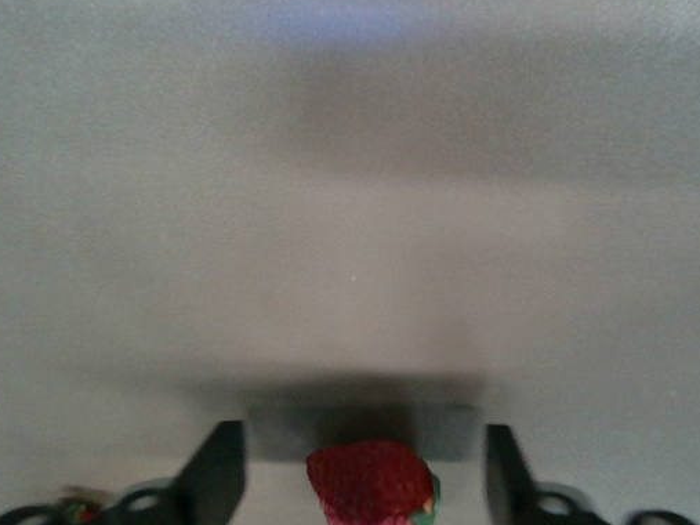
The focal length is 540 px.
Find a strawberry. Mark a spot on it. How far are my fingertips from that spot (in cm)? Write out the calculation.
Where the fingertips would meet: at (368, 445), depth ≈ 16.4 cm
Strawberry: at (377, 491), depth ≈ 14.2 cm
Ahead = object depth - fingertip depth = 14.2 - 16.4 = -2.2 cm
Right of the fingertips ≈ 0.4 cm
Down from the fingertips ≈ 0.5 cm
Straight-line distance = √(ahead² + right² + down²) = √((-2.2)² + 0.4² + 0.5²) = 2.3 cm
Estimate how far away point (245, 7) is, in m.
0.110
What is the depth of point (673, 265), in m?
0.136
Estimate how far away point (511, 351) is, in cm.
14.6
